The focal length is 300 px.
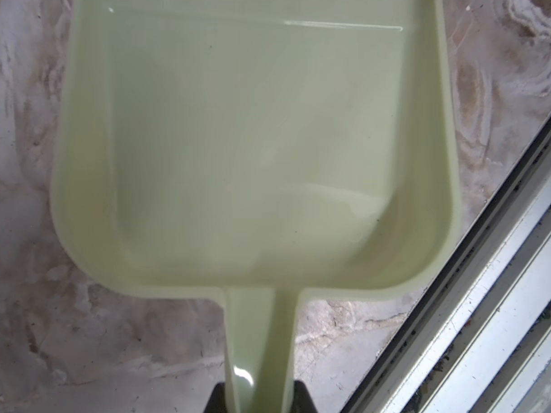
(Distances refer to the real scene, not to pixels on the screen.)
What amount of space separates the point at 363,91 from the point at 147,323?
0.149 m

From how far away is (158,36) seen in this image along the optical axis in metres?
0.120

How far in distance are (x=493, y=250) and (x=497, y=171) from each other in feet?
0.128

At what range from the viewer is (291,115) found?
0.397 feet

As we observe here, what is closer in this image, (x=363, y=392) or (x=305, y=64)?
(x=305, y=64)

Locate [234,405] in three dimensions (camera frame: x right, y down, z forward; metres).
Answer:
(-0.010, 0.047, 0.073)

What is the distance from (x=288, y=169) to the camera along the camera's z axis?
11.8 cm

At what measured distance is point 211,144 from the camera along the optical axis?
0.383 ft

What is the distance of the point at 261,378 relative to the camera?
0.258ft

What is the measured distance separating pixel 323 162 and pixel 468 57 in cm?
11.3

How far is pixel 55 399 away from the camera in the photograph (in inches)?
6.11

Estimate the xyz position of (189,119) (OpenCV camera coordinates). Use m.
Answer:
(-0.033, -0.030, 0.117)

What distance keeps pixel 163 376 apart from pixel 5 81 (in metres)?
0.173

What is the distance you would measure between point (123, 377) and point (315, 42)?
18.2 cm

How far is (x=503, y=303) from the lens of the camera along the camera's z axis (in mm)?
170

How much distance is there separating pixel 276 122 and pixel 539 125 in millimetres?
149

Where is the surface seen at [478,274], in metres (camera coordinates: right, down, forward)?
(0.109, 0.035, 0.170)

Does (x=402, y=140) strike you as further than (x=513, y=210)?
No

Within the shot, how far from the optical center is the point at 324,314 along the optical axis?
6.46 inches

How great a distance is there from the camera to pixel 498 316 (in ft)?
0.556

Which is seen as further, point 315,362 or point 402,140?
point 315,362
